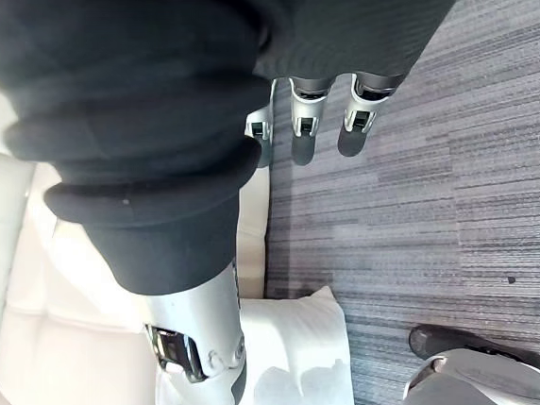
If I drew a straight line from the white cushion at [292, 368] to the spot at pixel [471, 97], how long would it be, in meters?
0.599
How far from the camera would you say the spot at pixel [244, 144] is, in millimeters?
65
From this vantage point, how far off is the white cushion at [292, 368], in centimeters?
45.5
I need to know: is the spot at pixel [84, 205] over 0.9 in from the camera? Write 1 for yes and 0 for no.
1
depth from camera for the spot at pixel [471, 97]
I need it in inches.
22.5
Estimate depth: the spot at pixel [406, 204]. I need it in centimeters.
58.3
